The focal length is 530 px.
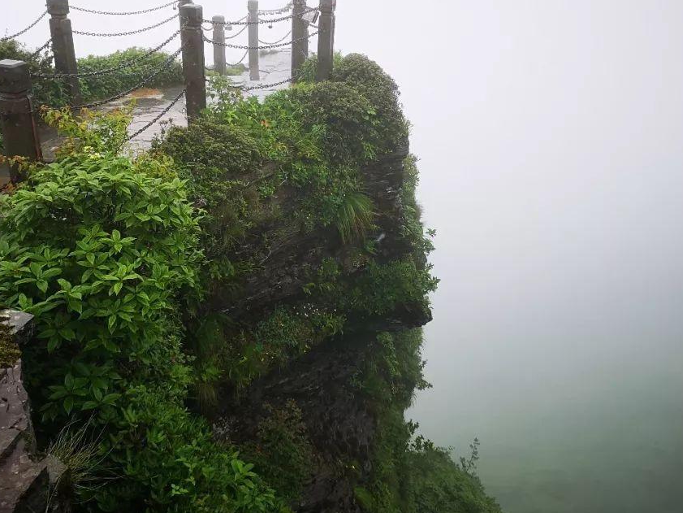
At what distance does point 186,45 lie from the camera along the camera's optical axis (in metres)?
6.92

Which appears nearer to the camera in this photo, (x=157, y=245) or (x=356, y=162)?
(x=157, y=245)

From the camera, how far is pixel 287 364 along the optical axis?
26.4ft

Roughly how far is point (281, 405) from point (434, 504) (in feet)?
19.0

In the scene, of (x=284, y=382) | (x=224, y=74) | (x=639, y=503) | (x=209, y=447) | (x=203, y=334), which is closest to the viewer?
(x=209, y=447)

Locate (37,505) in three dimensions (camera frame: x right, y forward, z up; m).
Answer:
(-1.51, 2.59, -1.23)

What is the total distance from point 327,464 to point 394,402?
405 cm

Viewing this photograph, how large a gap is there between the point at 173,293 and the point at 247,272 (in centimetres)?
186

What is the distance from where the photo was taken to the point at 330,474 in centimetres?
829

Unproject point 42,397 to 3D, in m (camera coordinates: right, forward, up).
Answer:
(-2.10, 3.67, -0.99)

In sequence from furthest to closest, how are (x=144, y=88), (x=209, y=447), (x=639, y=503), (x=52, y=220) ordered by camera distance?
(x=639, y=503) > (x=144, y=88) > (x=209, y=447) > (x=52, y=220)

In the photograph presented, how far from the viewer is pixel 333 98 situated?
8653mm

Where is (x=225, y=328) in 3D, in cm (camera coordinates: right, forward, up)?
(-158, 714, -97)

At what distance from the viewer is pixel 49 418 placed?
3590 mm

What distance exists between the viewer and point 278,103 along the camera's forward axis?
8.56 meters

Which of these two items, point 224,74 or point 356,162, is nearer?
point 356,162

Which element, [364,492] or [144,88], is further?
[144,88]

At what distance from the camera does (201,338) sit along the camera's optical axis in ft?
21.5

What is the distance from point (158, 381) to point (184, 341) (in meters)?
1.84

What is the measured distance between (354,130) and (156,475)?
6369mm

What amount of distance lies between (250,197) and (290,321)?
2.16 m

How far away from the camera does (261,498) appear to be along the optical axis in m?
4.58

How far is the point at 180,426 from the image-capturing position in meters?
4.26
